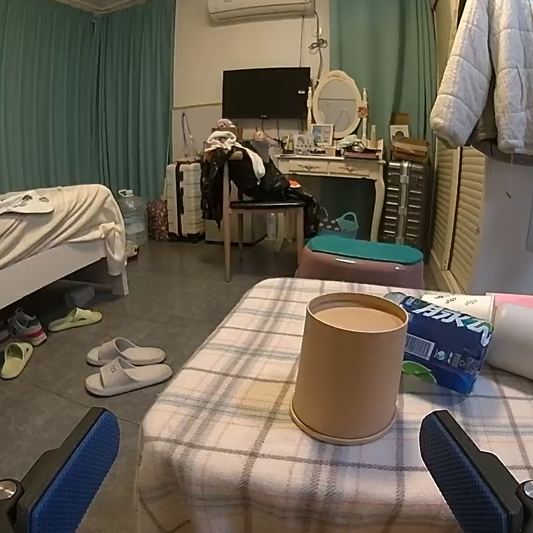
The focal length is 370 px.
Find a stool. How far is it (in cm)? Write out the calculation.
Pixel: (363, 260)
Edge pixels: (301, 253), (423, 265)
Apparent span = √((423 − 301)² + (265 − 253)²) = 123 px
Real span ≈ 31.7 cm
Depth = focal length × real span ÷ apparent span = 370 × 31.7 ÷ 123 = 95.4 cm
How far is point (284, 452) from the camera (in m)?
0.244
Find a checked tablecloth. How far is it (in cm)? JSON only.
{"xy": [258, 471], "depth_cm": 22.7}
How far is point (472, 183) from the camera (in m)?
1.532
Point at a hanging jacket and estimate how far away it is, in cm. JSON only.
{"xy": [520, 66], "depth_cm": 76.3}
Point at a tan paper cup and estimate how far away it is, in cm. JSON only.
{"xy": [348, 367], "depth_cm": 23.3}
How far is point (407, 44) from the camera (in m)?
2.141
